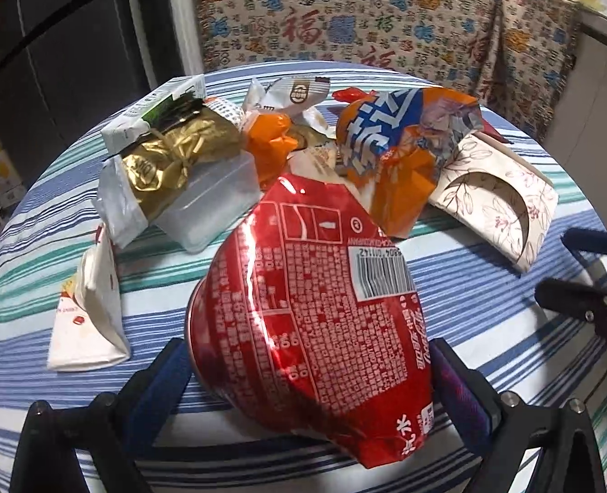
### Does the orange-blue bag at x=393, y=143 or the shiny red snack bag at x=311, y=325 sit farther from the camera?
The orange-blue bag.

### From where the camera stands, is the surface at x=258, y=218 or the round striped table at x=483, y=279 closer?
The surface at x=258, y=218.

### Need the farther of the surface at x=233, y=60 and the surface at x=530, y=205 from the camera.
The surface at x=233, y=60.

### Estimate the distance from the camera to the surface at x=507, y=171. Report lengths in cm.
13.2 cm.

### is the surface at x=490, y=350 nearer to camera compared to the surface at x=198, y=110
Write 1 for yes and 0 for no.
1

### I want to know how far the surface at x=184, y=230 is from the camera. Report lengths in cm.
13.8 cm.

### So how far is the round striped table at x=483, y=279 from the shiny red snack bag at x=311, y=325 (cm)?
12.0 cm.

